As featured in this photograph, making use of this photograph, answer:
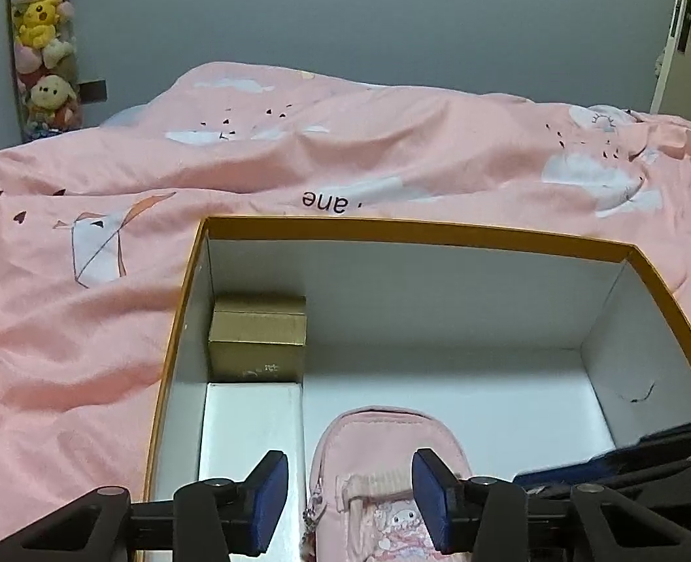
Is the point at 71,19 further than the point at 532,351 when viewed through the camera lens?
Yes

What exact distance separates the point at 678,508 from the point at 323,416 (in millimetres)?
249

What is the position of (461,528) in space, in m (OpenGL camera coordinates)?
(0.025, -0.052, -0.092)

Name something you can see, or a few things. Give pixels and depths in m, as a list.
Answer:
- rumpled pink quilt (24, 313): 0.313 m
- white box (250, 432): 0.270 m
- gold box (255, 335): 0.290 m
- pink pouch (382, 437): 0.247 m
- open cardboard box (414, 230): 0.299 m

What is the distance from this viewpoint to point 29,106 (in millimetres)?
1568

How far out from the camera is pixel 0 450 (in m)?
0.220

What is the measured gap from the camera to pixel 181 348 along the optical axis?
22.0cm

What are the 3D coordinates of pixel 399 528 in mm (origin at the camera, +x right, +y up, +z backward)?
(25, -113, -204)

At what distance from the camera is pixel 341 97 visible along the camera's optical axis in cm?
72.5

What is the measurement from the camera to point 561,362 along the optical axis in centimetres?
37.1

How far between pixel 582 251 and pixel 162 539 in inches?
12.47

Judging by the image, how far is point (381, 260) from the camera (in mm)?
312

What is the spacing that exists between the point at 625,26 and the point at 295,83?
64.46 inches

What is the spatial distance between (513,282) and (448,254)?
5.7cm

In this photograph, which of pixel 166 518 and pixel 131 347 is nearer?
pixel 166 518

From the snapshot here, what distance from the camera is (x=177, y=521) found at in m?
0.079

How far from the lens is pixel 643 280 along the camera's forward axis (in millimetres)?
301

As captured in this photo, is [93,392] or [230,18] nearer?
[93,392]
